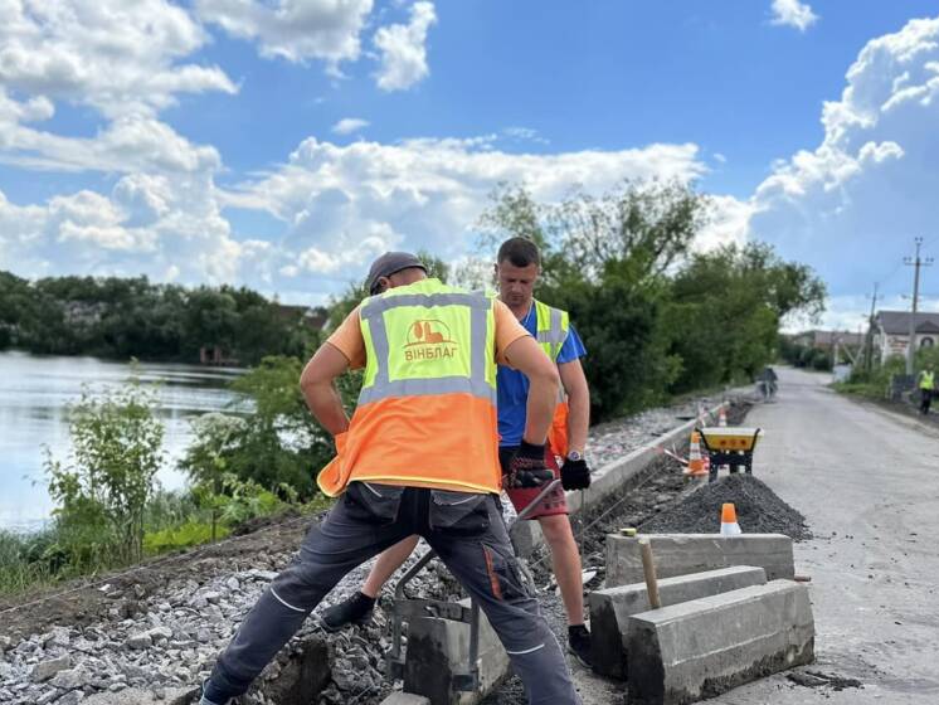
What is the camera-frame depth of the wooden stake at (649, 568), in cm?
448.4
